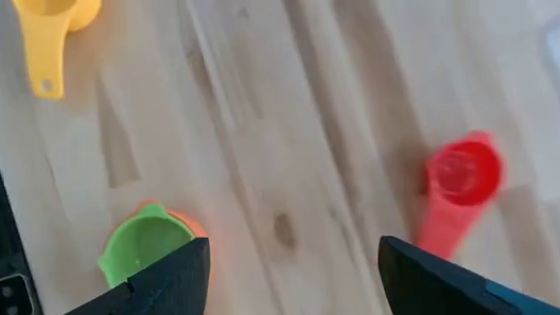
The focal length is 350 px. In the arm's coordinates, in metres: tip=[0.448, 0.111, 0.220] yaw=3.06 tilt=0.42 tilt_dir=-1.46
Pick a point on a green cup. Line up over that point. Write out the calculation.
Green cup: pixel (151, 233)
Spot straight below the gripper: (295, 222)
Gap right in the image ≈ -0.128 m
Gap up in the image ≈ -0.009 m
Image right, in the arm's axes = (cos(yaw), sin(yaw)) = (cos(3.06), sin(3.06)) = (-0.997, 0.082)
Image up, in the arm's axes = (-sin(yaw), cos(yaw)) = (-0.082, -0.997)
Move = gap right * image right + gap up * image up = -0.128 * (-0.997, 0.082) + (-0.009) * (-0.082, -0.997) = (0.128, -0.002) m
Target = tip + move = (0.448, 0.111) + (0.128, -0.002) = (0.576, 0.109) m
Length of the move = sqrt(0.128^2 + (-0.002)^2) = 0.128 m
Lined up before the move (within 0.02 m)? 0.128 >= 0.02, so no
